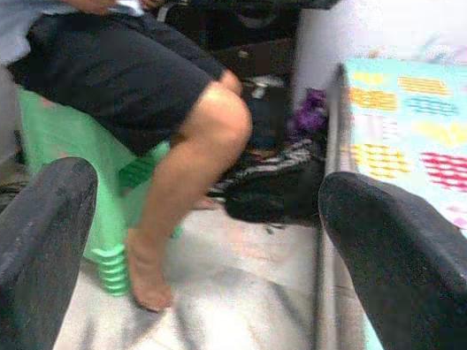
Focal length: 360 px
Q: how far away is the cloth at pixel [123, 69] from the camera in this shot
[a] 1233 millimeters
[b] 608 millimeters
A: b
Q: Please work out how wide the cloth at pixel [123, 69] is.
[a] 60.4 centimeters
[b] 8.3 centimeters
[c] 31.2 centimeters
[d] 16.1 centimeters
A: c
